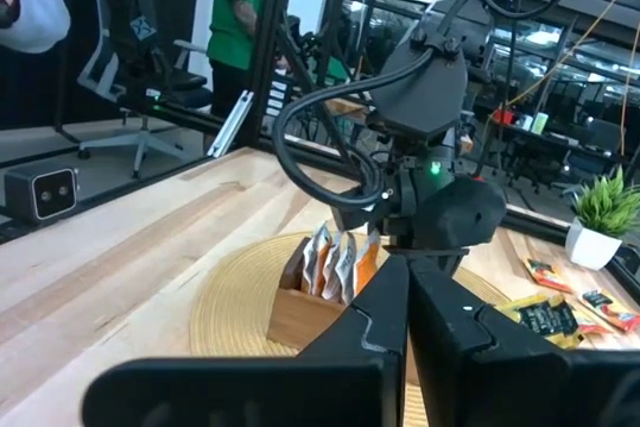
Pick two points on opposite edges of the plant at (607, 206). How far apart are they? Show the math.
True size ≈ 10.1 cm
Edge pixels: (587, 227), (629, 185)
Size in pixels = √((629 − 587)² + (227 − 185)²) = 59 px
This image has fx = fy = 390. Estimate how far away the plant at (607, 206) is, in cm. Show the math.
Distance = focal length × true size / size in pixels = 390 × 10.1 / 59 = 66.8 cm
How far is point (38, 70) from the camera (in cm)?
249.8
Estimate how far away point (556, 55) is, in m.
3.866
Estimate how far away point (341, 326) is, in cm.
6.6
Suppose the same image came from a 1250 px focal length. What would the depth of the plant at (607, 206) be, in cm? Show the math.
Distance = focal length × true size / size in pixels = 1250 × 10.1 / 59 = 214.0 cm
